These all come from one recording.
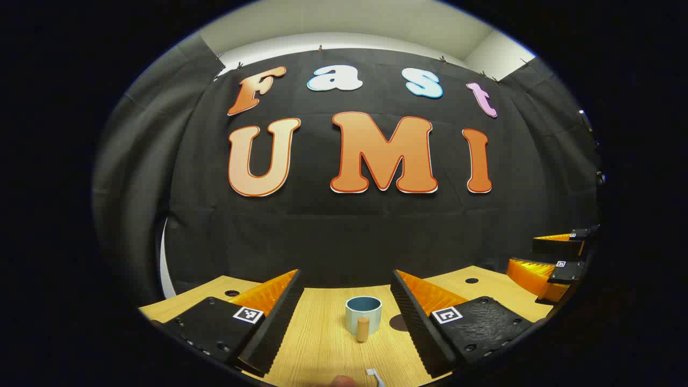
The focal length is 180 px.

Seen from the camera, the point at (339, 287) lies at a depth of 23 inches.
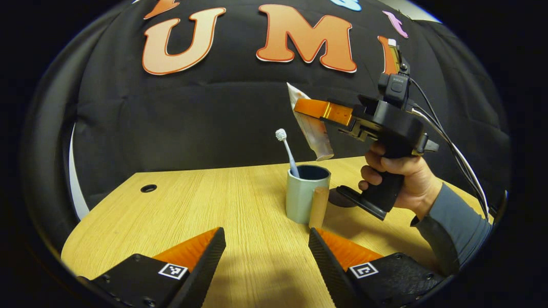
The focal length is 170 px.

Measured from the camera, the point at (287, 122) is 22 inches away.
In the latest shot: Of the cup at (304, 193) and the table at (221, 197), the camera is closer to the cup.
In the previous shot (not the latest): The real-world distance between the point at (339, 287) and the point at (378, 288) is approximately 6 inches.
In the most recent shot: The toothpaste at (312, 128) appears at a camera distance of 9 inches.
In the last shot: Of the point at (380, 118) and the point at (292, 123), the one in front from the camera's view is the point at (380, 118).
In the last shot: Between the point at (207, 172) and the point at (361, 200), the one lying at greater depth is the point at (207, 172).
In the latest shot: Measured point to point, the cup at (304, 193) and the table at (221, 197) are 9 inches apart.
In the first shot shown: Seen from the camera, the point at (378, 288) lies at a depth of 23 inches.
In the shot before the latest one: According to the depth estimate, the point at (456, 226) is 23 inches from the camera.
